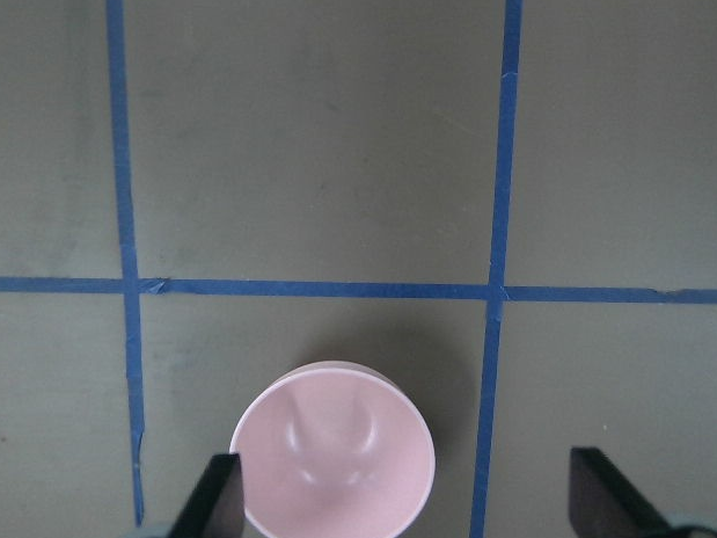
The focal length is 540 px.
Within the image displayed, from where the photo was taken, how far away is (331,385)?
1.152ft

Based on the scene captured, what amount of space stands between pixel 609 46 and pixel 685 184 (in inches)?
3.83

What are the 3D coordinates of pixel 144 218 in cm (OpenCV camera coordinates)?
(-13.3, -3.1, 33.4)

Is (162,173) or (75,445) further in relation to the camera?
(75,445)

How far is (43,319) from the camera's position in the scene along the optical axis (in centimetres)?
34.6

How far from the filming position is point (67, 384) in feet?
1.16

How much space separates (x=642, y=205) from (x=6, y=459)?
0.45m

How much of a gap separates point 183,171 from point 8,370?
178 millimetres

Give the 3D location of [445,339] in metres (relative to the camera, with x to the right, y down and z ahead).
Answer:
(0.057, 0.046, 0.352)

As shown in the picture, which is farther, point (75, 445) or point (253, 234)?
point (75, 445)

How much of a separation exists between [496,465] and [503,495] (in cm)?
2.4

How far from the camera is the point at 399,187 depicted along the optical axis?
33.2cm

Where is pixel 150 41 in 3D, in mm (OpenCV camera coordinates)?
(-122, -133, 314)

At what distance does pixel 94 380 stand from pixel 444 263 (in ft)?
0.79

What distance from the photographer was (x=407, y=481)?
1.084ft

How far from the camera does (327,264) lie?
0.34 m

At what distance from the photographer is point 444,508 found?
0.38 m

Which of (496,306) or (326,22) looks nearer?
(326,22)

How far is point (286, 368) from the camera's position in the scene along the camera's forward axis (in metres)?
0.36

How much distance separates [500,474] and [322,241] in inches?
7.99

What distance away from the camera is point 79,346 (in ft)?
1.15
